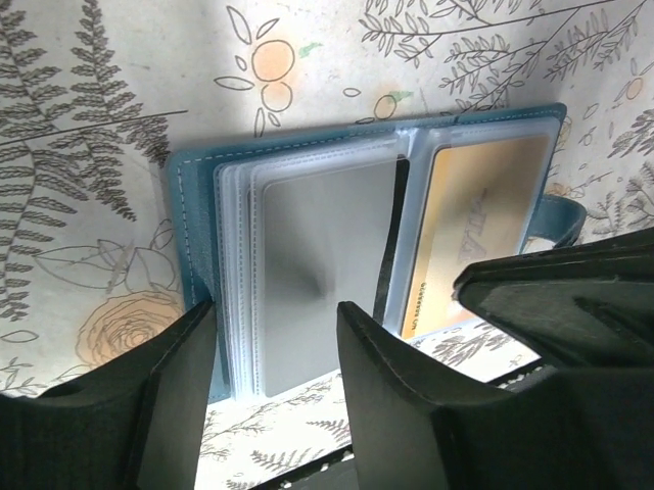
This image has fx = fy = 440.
Input: What lateral correction lines the TCP up with the gold card at x=484, y=181?
Output: Probably 3.1 inches right.
